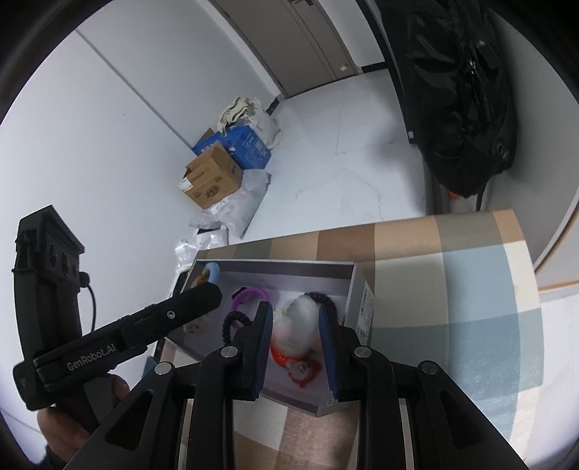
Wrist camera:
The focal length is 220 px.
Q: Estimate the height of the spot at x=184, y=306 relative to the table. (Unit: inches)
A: It's 4.5in up.
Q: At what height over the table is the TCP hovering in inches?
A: The tips are 2.7in up.
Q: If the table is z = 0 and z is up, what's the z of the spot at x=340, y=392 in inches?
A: It's 4.1in up.
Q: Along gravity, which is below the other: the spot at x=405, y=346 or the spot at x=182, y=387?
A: It's the spot at x=405, y=346.
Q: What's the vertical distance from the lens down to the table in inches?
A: It's 7.1in up.
